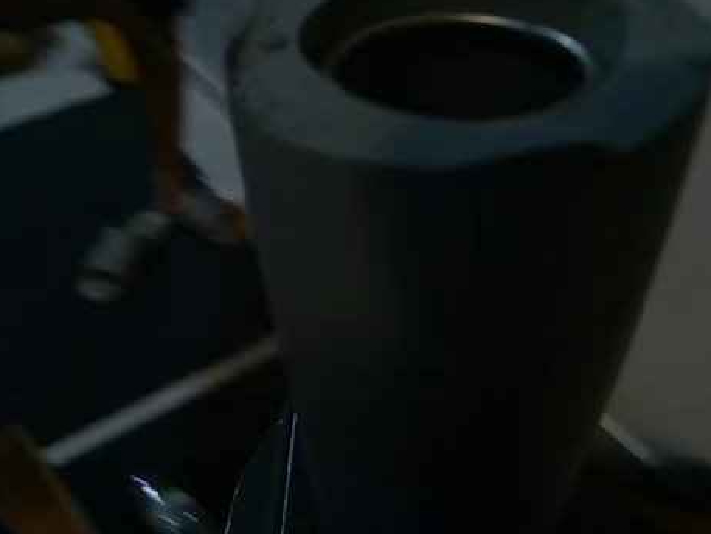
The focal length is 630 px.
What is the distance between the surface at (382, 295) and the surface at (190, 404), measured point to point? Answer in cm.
102.6 centimetres
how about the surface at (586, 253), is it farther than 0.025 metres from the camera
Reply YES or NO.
YES
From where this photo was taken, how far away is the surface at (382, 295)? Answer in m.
0.046 metres
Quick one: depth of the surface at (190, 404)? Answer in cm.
101.2 centimetres
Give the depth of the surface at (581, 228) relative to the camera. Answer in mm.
43 millimetres
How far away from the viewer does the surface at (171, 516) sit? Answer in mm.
831 millimetres
